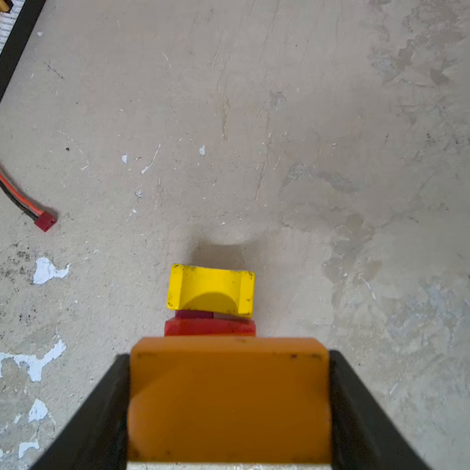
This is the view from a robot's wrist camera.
Prompt: How far off is the orange block at (228, 398) from whoever took this picture? In millimetres, please.
Response: 81

Prompt: Distance, the yellow block at (202, 289) to the orange block at (228, 398)? In millimetres, please.
Response: 129

Prompt: What is the longest dimension of the yellow block at (202, 289)? In millimetres, please.
Response: 57

